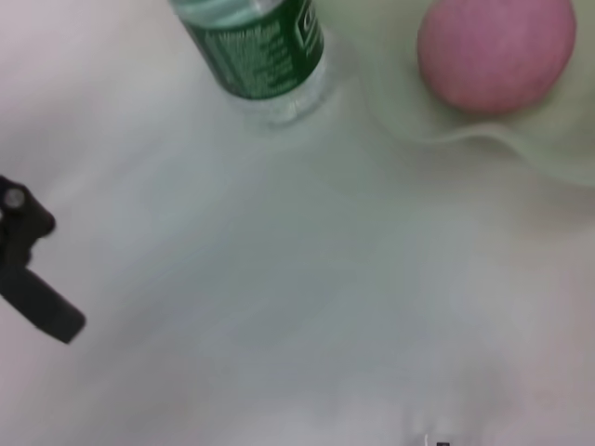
### Work out which of point (391, 47) and point (446, 421) is closer to the camera.
Point (446, 421)

### Distance of point (291, 393) from camera < 50 centimeters?
Yes

### Range to point (154, 303)?
Approximately 27.7 centimeters

### How far away does point (304, 374) sit from the point where this was shot?
Approximately 25.0 centimeters

### What's the distance to point (495, 353) from the camera position?
Approximately 23.7 centimeters

### Could you tell me how far apart point (539, 326) and point (154, 303) really are?
Approximately 17.6 centimeters

